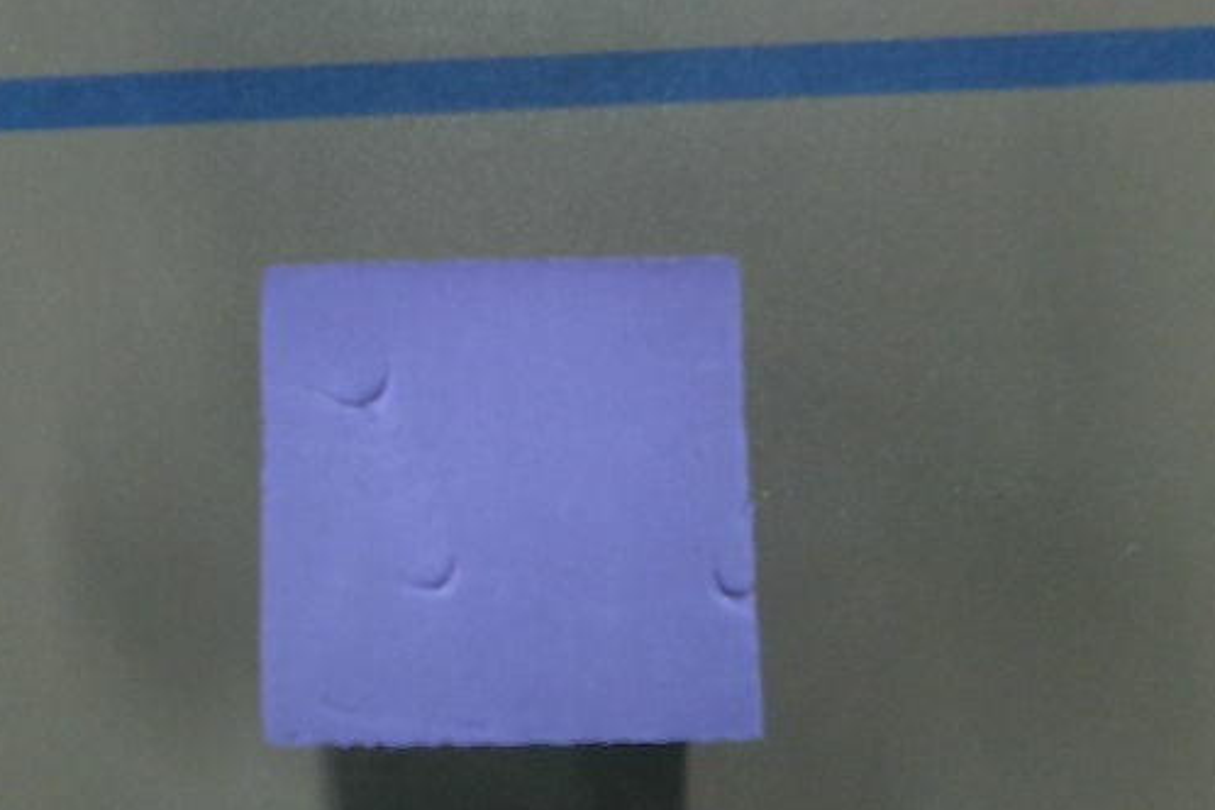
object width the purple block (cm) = 6.1
